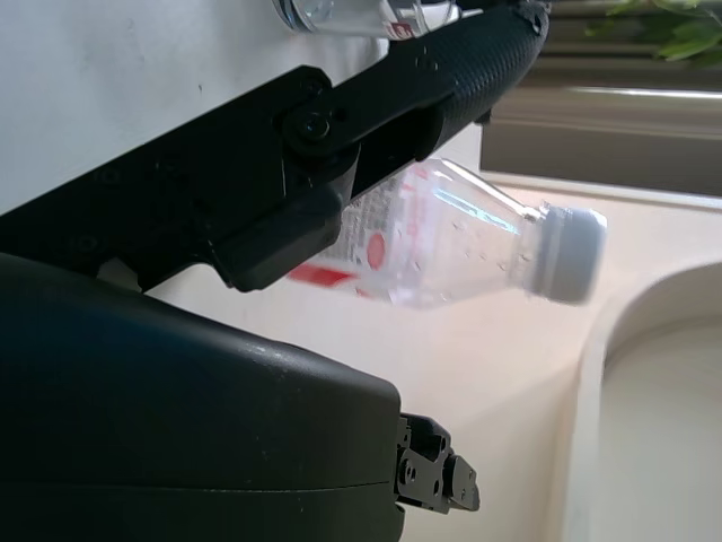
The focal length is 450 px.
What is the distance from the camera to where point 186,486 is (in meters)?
0.057

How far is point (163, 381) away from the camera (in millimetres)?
55

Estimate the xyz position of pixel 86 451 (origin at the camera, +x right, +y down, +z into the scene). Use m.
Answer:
(-0.032, 0.020, 0.049)

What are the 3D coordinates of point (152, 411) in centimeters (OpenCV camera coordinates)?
(-2.7, 1.7, 5.4)

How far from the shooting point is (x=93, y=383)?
0.163 feet

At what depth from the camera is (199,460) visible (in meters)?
0.058

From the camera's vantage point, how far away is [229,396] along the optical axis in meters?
0.061

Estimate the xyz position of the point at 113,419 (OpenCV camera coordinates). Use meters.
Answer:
(-0.030, 0.017, 0.051)

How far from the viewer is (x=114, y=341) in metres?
0.052

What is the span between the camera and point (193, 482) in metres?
0.058

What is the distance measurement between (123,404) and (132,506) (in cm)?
1.2

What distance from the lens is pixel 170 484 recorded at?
56 mm

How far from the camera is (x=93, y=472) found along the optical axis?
4.9 centimetres
